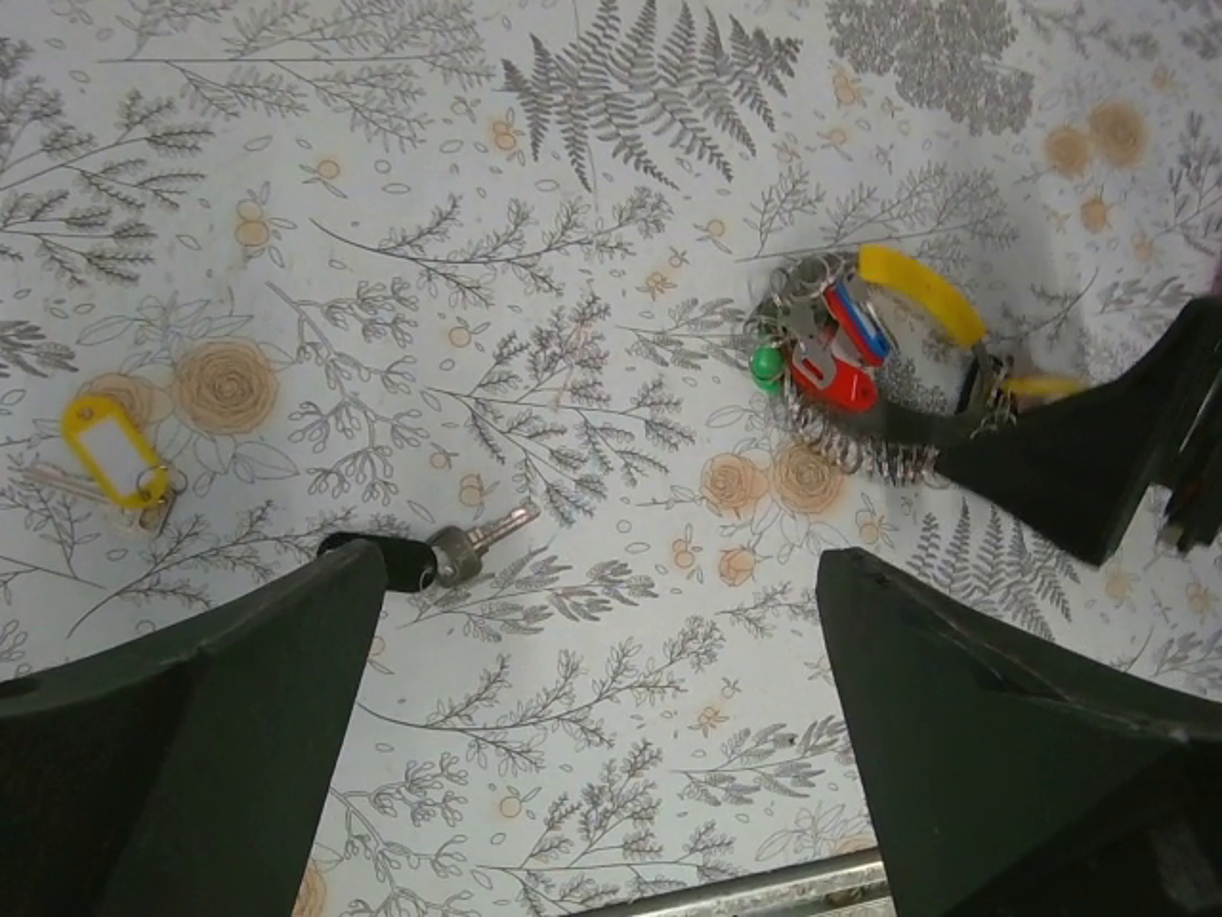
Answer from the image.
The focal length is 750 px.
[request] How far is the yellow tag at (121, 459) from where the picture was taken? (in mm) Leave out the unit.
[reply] 284
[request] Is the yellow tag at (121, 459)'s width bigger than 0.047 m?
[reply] No.
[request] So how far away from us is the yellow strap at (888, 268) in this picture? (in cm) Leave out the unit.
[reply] 35.9
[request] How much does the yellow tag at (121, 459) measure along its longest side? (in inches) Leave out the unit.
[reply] 2.0
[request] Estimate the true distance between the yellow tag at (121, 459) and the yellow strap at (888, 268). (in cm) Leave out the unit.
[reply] 34.5
